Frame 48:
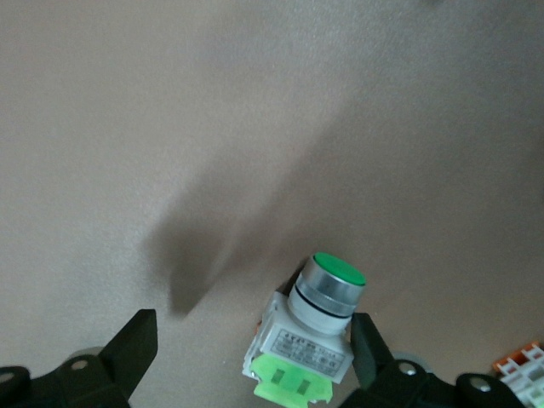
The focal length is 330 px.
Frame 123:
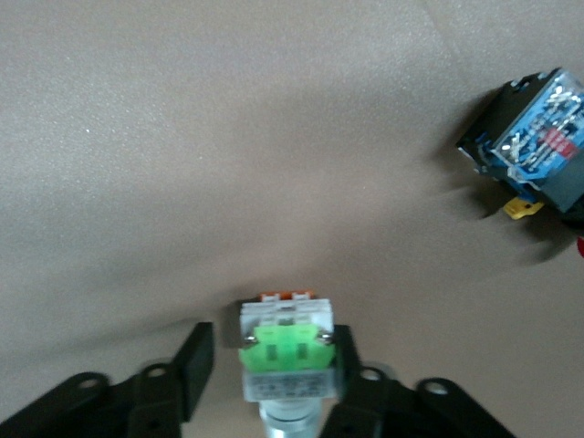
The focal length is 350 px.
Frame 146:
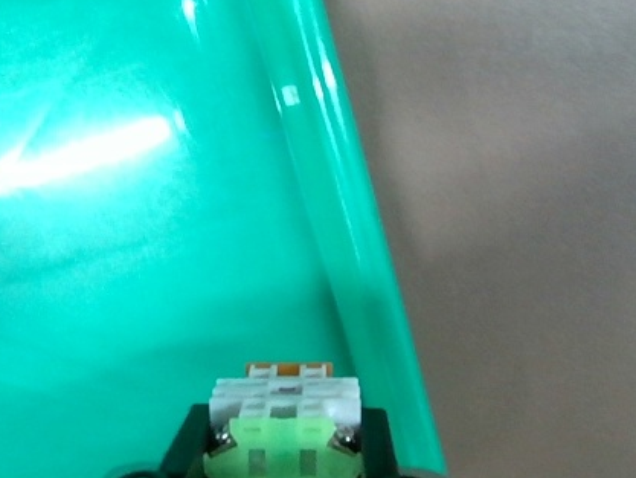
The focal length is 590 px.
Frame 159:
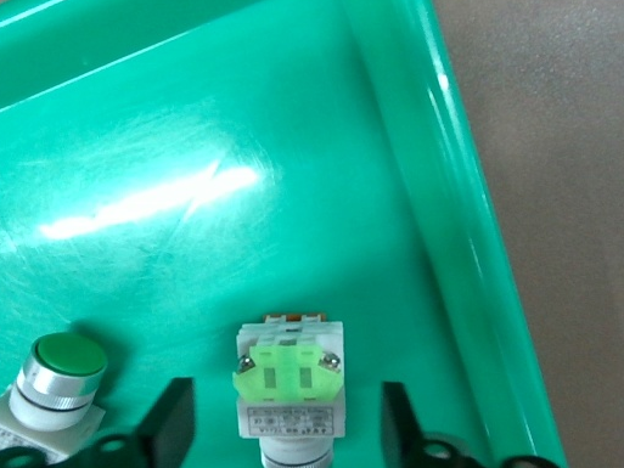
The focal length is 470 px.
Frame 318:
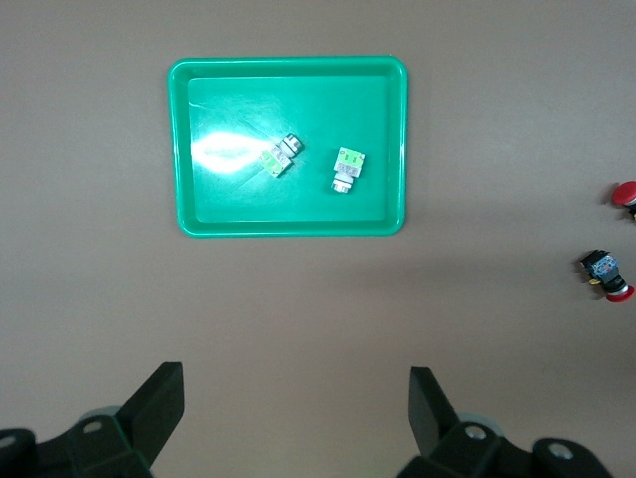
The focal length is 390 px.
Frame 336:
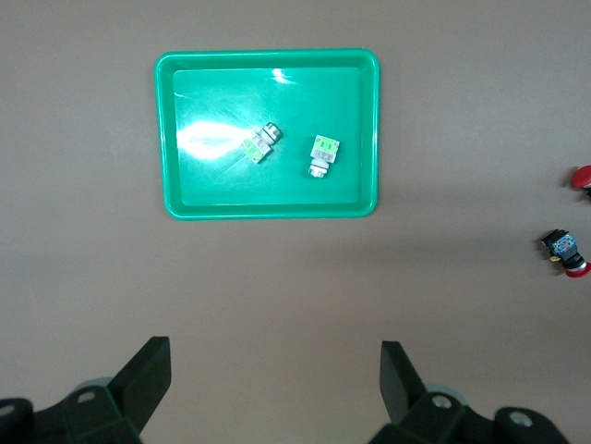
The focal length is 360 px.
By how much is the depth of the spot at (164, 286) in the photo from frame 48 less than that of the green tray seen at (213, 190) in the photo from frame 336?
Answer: 43.0 cm.
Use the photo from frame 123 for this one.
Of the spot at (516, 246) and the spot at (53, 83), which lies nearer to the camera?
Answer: The spot at (53, 83).
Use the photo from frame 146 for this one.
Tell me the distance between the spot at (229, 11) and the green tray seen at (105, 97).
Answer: 5.0 cm.
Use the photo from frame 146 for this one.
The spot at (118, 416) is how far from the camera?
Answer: 21.9 cm.
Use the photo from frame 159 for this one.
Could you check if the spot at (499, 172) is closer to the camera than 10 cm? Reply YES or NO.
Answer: NO.
